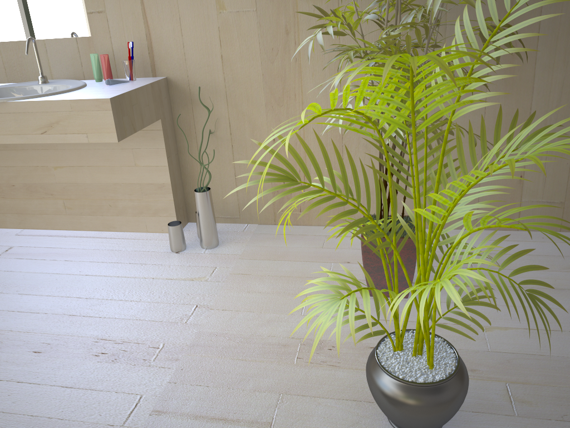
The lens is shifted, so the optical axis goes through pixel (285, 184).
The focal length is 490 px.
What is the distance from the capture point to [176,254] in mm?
2317

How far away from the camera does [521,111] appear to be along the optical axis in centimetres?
212

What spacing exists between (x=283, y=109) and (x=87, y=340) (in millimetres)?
1279

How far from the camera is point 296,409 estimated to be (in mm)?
1388

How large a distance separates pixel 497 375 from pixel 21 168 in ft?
7.82

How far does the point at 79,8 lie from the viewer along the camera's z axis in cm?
235

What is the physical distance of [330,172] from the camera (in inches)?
42.6

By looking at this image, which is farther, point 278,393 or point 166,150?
point 166,150

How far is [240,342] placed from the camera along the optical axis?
168 cm

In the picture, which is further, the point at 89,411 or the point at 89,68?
the point at 89,68

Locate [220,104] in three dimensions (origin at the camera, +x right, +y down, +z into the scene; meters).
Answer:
(-0.31, -0.39, 2.38)

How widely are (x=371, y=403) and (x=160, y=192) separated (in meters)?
1.49

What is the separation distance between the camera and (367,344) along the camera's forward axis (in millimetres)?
1629

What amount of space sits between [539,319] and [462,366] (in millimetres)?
624

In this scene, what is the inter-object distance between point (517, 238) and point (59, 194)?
2277 mm

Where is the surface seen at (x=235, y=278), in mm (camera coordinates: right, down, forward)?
(-208, 396, 2077)

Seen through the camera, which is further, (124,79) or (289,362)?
(124,79)

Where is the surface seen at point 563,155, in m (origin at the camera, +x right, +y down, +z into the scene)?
(1.22, -0.13, 2.15)

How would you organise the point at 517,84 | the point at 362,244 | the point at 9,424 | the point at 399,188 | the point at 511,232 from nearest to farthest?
the point at 399,188 → the point at 9,424 → the point at 362,244 → the point at 517,84 → the point at 511,232

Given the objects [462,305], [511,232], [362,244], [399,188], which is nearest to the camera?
[462,305]

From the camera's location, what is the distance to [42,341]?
1.76m

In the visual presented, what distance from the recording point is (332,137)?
233 centimetres

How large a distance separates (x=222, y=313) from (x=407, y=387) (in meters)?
0.85
